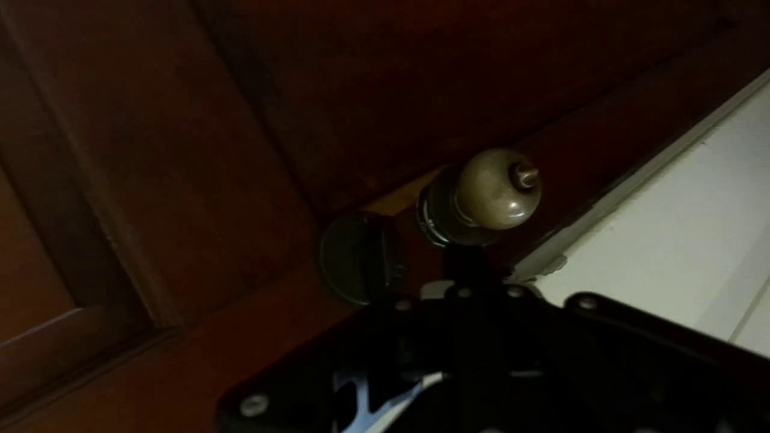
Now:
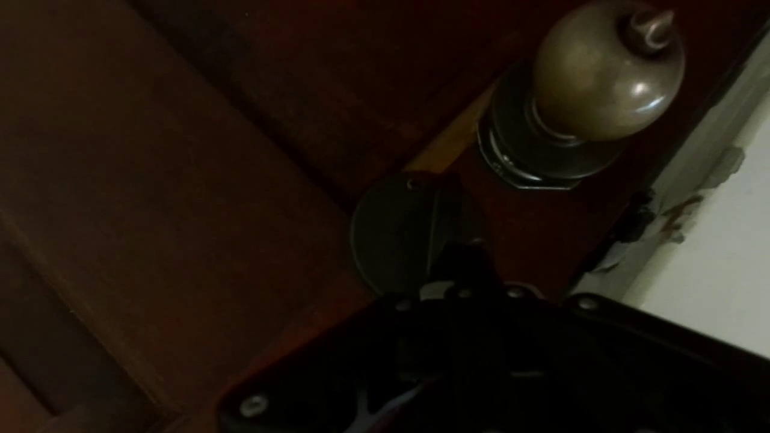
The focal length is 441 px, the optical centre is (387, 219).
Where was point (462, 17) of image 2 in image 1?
[427, 118]
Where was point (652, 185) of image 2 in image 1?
[515, 266]
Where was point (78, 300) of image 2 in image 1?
[123, 231]
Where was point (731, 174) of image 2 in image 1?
[556, 270]
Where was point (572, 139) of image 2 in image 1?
[473, 222]
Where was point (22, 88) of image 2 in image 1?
[118, 72]
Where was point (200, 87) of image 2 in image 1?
[243, 111]
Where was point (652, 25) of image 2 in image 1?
[526, 174]
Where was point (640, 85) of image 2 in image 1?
[514, 203]
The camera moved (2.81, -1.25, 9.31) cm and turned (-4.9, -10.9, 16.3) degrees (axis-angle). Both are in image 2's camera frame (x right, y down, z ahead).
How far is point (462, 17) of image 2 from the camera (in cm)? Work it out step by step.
In image 1: (427, 118)
Lens distortion: small
Corrected for the turn = (427, 118) rotated by (4.9, 10.9, -16.3) degrees = (477, 54)
Disparity in y = 54 - 17 = 37 px
Pixels from centre = 54 - 219 = -165 px
Depth = (focal length × move down - pixels from centre × move ahead) / disparity = (441 × (-1.25) - (-165) × 9.31) / 37 = (-551.25 - (-1536.15)) / 37 = 984.9 / 37 = 26.6 cm
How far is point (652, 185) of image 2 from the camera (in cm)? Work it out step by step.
In image 1: (515, 266)
Lens distortion: small
Corrected for the turn = (515, 266) rotated by (4.9, 10.9, -16.3) degrees = (615, 178)
Disparity in x = 615 - 652 = -37 px
Pixels from centre = 615 - 387 = 228 px
Depth = (focal length × move right - pixels from centre × move ahead) / disparity = (441 × 2.81 - 228 × 9.31) / (-37) = (1239.21 - 2122.68) / (-37) = -883.47 / (-37) = 23.9 cm
